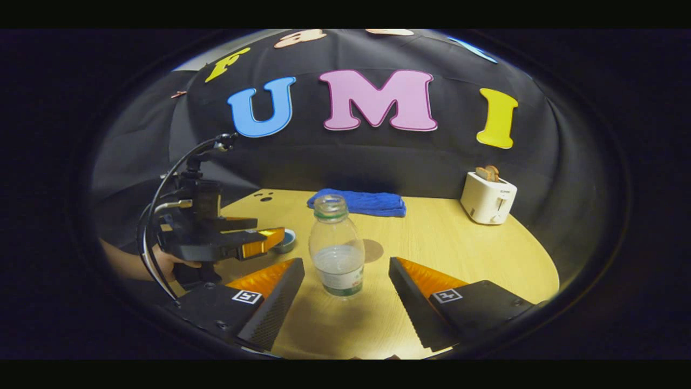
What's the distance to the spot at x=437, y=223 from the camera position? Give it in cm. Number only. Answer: 46.3
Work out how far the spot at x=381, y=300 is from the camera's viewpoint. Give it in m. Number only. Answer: 0.240
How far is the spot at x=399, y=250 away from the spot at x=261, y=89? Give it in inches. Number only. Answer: 29.3
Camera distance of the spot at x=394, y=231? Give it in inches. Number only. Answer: 17.6
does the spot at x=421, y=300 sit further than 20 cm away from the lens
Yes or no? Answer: no
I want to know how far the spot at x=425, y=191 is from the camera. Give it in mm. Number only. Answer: 630
